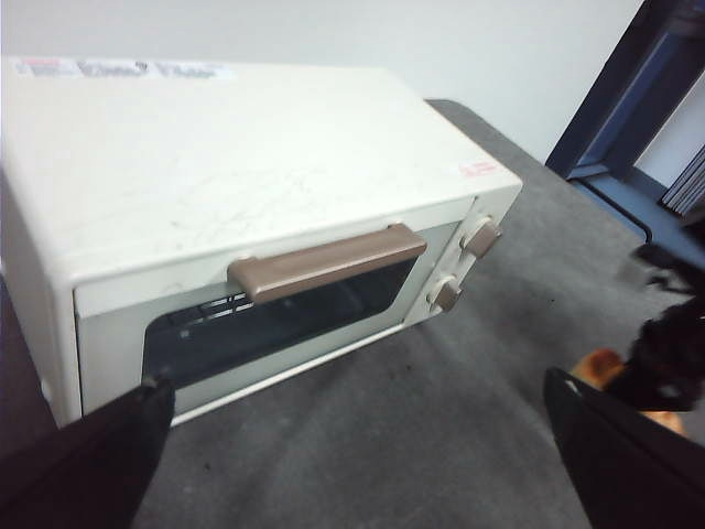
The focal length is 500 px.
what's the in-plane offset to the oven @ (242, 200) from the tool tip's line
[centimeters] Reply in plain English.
In the wrist camera view, aligning the jaws with the oven takes a move of 6.9 centimeters left and 0.5 centimeters up.
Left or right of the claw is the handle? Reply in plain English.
To center on the handle, the arm must translate left.
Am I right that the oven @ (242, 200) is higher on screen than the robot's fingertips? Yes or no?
Yes.
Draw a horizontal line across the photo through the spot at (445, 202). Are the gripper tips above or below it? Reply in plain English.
In the photo, the gripper tips are below the spot at (445, 202).
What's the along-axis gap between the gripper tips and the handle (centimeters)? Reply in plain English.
The fingertips would draw even with the handle after a forward move of 16.8 centimeters.
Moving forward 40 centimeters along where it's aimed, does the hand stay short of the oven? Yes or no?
no
